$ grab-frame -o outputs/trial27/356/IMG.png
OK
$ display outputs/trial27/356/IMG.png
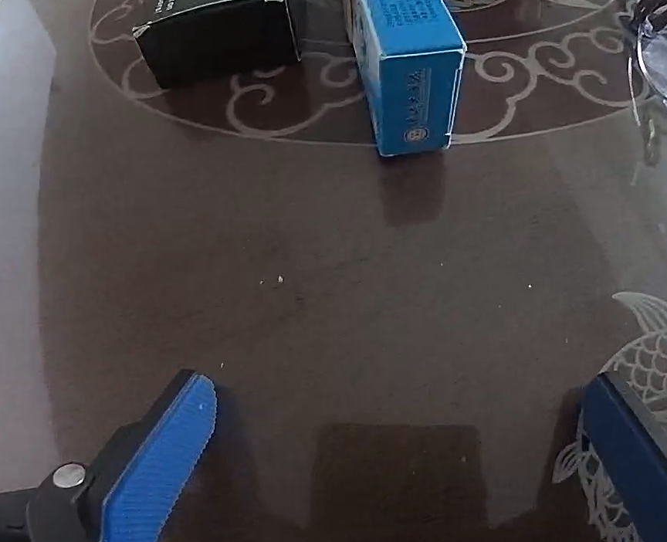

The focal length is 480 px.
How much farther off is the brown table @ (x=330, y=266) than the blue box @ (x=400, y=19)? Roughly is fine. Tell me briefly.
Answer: Approximately 1in.
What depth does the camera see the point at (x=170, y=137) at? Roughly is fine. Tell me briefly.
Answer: It's roughly 7in from the lens.
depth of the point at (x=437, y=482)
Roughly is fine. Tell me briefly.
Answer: Somewhere near 4in.
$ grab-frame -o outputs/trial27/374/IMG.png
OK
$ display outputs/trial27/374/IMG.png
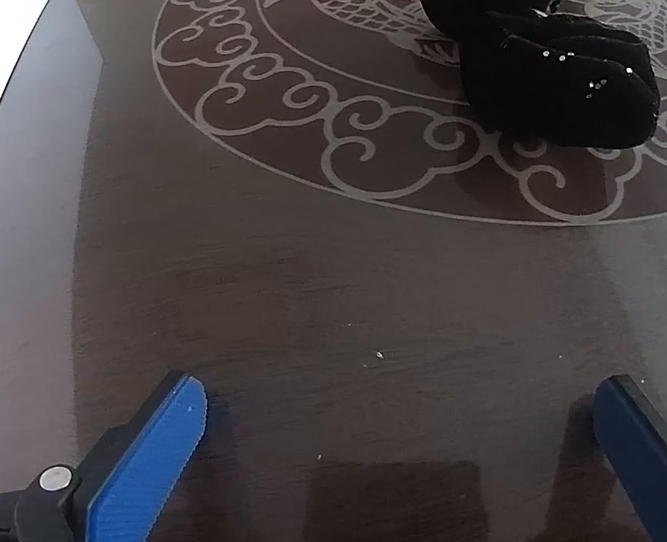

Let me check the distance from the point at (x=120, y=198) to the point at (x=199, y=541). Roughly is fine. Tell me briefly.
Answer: Roughly 5in in a straight line.
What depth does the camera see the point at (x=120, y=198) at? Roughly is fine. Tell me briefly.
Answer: That's 7in.
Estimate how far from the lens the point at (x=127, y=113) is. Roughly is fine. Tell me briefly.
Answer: I'd say 7in.
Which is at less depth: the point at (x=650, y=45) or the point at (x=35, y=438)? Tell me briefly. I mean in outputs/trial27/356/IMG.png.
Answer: The closer one is the point at (x=35, y=438).
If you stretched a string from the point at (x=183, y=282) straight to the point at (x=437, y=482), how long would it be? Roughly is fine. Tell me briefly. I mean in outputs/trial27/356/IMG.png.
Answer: About 4in.
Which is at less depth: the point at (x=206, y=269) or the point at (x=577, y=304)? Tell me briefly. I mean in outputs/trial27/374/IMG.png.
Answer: Going with the point at (x=577, y=304).
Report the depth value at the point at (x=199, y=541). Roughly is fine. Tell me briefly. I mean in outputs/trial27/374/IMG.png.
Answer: About 4in from the camera.
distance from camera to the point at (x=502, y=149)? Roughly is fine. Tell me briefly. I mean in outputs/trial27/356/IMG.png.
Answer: The depth is 6in.
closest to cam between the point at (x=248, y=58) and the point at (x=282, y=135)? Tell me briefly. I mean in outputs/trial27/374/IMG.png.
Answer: The point at (x=282, y=135) is closest.
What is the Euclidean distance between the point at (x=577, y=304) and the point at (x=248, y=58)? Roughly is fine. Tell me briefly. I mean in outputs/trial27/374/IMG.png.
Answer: roughly 7in
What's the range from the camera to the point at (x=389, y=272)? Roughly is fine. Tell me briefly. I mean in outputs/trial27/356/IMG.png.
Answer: It's roughly 5in from the lens.
